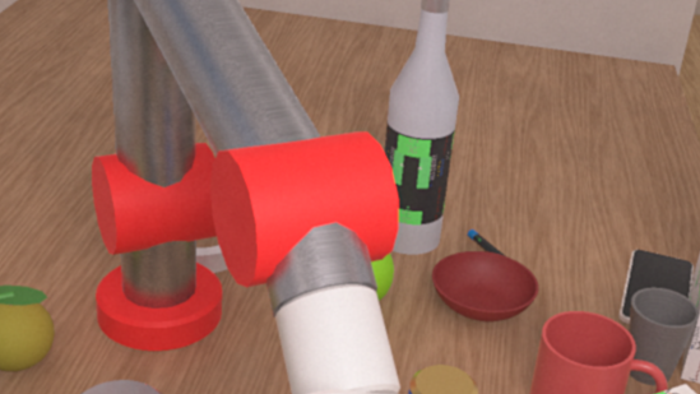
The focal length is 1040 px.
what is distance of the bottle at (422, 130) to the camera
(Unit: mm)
Roughly 1118 mm
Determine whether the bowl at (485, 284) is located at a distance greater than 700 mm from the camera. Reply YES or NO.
YES
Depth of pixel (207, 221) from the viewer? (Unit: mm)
Roughly 979 mm
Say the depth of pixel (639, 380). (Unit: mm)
Roughly 1020 mm
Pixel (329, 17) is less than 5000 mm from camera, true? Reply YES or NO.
YES
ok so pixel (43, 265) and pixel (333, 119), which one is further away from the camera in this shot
Pixel (333, 119)
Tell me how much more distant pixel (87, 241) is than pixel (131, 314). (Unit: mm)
Roughly 167 mm
